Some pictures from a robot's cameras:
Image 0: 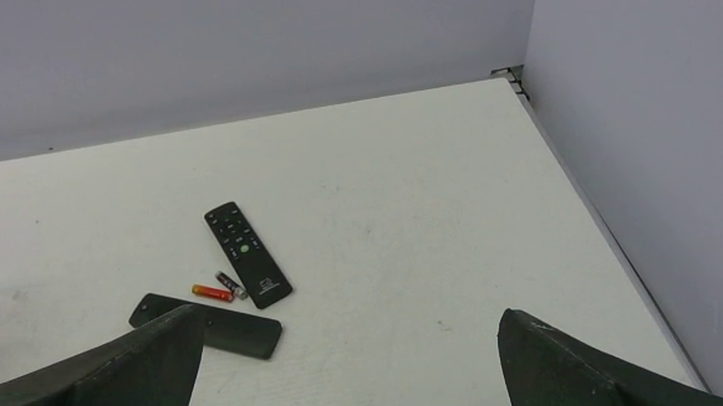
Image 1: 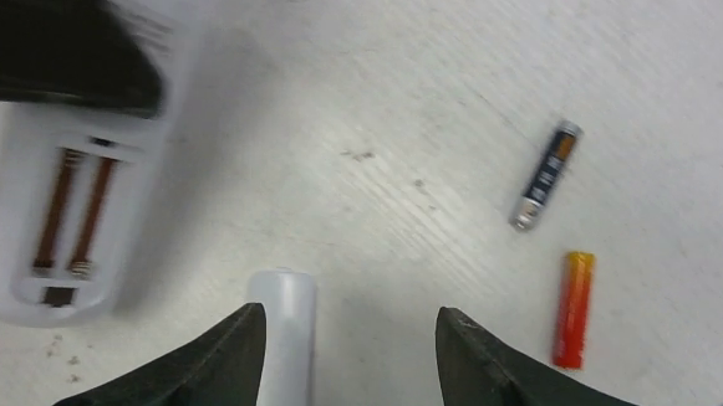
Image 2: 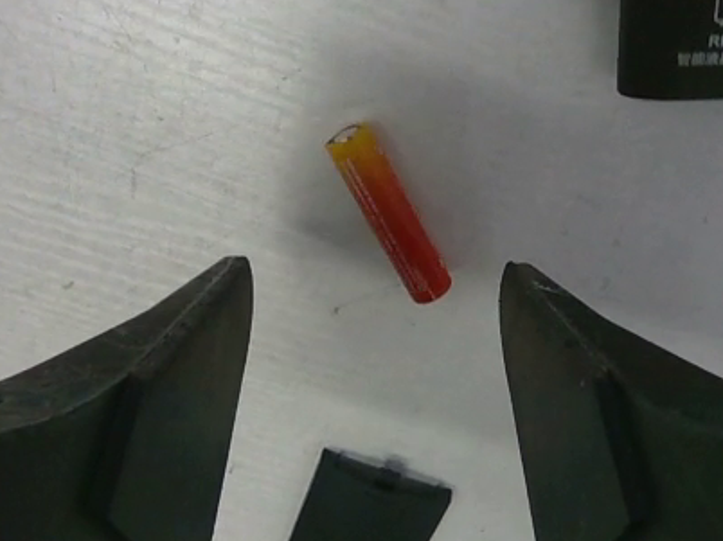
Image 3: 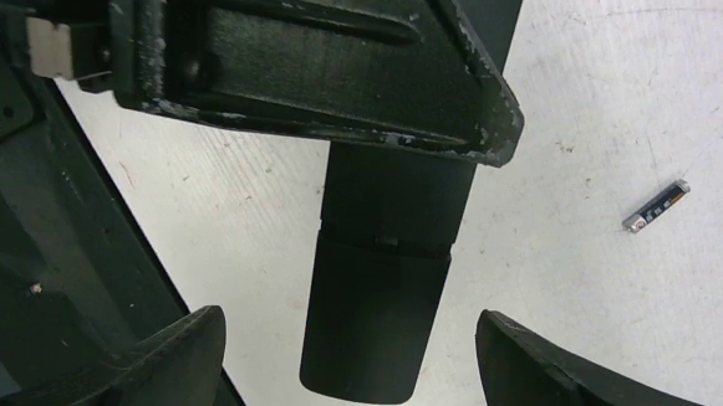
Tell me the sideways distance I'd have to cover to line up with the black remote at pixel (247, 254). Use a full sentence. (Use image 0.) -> I need to move sideways to line up with the black remote at pixel (247, 254), and the move is 11.1 cm left.
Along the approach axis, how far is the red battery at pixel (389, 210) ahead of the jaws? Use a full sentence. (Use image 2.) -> The forward offset of the red battery at pixel (389, 210) from the gripper's fingertips along the tool axis is 1.3 cm.
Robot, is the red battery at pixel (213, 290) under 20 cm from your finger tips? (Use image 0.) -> No.
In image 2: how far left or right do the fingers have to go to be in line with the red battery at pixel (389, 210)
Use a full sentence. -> Laterally, the red battery at pixel (389, 210) lies away from the gripper tips by 0.4 cm right.
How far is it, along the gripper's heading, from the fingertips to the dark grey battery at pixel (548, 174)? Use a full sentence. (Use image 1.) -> The remaining forward travel before the fingers are even with the dark grey battery at pixel (548, 174) is 5.7 cm.
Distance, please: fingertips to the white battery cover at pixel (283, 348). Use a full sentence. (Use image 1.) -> The gap between the jaw tips and the white battery cover at pixel (283, 348) is about 5.6 cm.
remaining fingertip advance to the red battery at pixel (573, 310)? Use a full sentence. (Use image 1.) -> Along the tool axis, the red battery at pixel (573, 310) sits beyond the tool tip by 1.7 cm.
